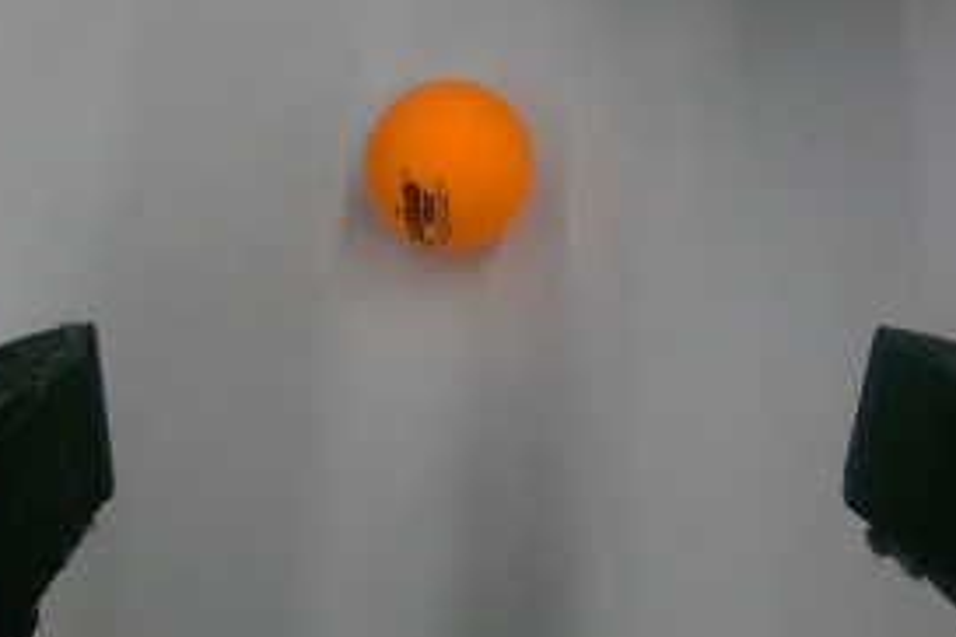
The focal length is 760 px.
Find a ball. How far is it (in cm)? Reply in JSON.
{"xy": [449, 162], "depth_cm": 16.5}
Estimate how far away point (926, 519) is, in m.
0.08
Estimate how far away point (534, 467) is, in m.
0.18
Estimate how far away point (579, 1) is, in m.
0.22
